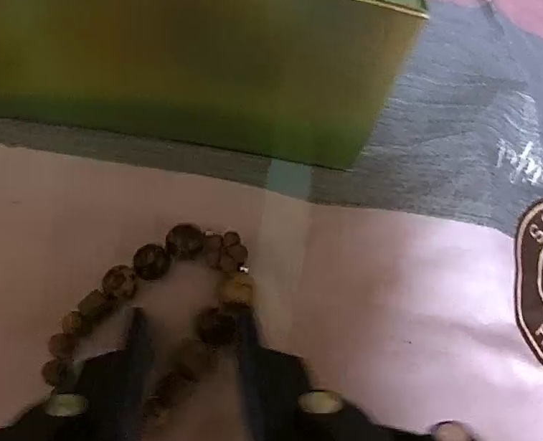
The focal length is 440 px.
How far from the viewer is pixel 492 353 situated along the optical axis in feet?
0.46

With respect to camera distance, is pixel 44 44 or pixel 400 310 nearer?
pixel 44 44

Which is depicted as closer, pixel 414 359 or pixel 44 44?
pixel 44 44

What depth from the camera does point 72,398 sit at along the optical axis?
0.246ft

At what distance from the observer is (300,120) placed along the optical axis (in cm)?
13.8

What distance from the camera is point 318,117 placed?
0.445 ft

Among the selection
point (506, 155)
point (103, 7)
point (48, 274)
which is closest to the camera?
point (103, 7)

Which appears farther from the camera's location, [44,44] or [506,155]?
[506,155]

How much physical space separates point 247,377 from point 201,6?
0.09 meters

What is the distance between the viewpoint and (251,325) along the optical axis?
0.11 meters

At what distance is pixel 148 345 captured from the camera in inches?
4.26

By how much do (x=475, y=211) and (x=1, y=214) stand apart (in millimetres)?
175

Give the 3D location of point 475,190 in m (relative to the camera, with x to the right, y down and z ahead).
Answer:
(0.082, -0.011, 0.164)

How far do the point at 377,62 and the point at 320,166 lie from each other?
0.175ft

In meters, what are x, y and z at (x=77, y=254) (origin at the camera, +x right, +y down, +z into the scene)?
(-0.061, 0.011, 0.131)

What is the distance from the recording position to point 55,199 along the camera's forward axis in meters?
0.14

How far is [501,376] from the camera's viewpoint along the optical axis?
0.14m

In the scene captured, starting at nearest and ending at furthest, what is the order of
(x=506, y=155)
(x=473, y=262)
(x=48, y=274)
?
(x=48, y=274)
(x=473, y=262)
(x=506, y=155)

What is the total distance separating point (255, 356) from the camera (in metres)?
0.10

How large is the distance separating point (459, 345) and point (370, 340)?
0.03 meters

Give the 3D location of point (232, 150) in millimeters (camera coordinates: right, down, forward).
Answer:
(-14, -25, 156)

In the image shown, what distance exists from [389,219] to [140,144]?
93 millimetres

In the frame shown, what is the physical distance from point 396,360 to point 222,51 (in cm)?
10.7
